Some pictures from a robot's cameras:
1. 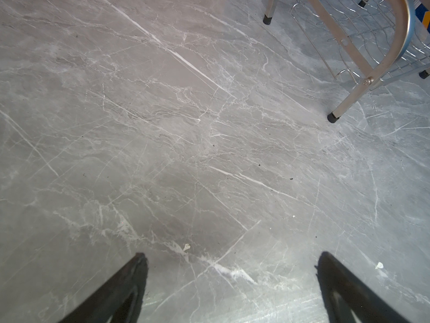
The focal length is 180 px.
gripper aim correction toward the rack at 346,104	Right by 170 mm; up by 33 mm
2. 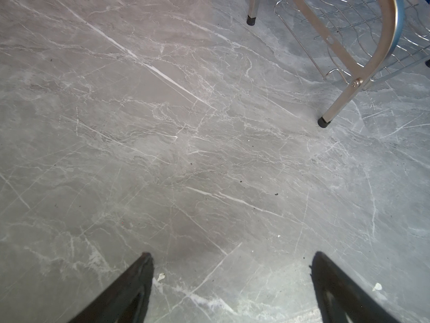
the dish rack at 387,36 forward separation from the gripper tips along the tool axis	138 mm
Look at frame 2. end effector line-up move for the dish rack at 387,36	Right by 144 mm; up by 107 mm
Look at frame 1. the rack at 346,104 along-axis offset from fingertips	219 mm
